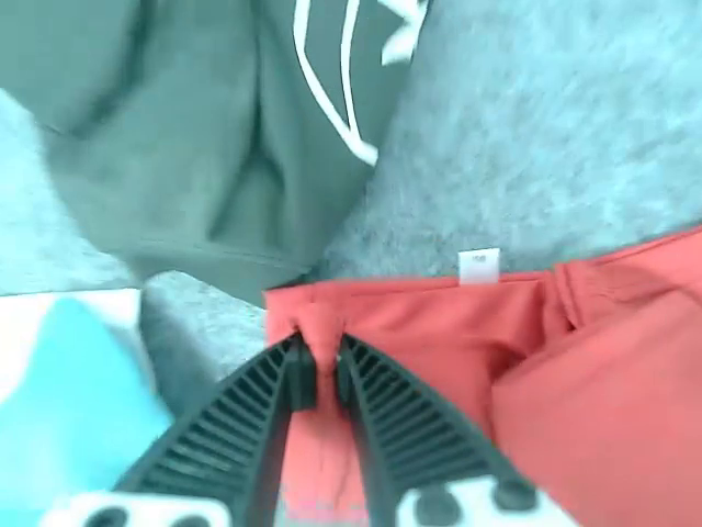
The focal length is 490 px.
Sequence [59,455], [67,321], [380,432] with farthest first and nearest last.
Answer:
[67,321]
[59,455]
[380,432]

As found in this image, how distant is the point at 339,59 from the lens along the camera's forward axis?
0.610ft

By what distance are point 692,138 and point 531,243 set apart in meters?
0.074

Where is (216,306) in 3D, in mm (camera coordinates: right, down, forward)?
(-55, 17, 207)

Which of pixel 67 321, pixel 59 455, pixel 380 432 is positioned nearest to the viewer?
pixel 380 432

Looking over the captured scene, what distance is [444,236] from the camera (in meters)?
0.200

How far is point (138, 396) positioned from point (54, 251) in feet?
0.253

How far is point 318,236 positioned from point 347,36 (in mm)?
75

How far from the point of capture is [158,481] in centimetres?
7.9

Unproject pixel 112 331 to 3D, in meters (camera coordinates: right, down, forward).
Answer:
(-0.092, 0.026, 0.194)

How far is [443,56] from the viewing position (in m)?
0.198

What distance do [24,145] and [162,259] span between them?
3.57 inches

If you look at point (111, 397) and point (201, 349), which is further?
point (201, 349)

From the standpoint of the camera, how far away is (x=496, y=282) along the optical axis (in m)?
0.182

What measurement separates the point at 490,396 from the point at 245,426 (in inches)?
4.07

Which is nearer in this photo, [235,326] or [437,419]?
[437,419]

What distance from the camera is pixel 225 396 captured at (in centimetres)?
10.1

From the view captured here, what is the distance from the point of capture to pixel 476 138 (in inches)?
7.82

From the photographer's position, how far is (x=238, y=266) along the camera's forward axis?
176 mm

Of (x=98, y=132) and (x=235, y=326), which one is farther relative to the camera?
(x=235, y=326)

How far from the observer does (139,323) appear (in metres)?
0.208

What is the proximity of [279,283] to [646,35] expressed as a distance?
0.567 ft

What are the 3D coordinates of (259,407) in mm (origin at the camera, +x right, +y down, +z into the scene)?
(-18, 29, 99)
